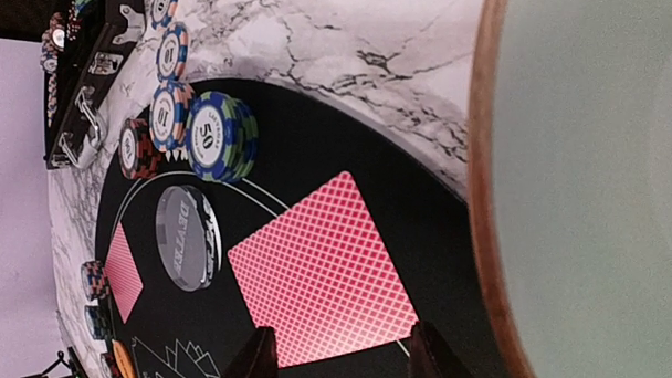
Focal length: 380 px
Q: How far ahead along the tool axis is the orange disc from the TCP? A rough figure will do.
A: Close to 12 cm.
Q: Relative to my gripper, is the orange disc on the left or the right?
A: That's left.
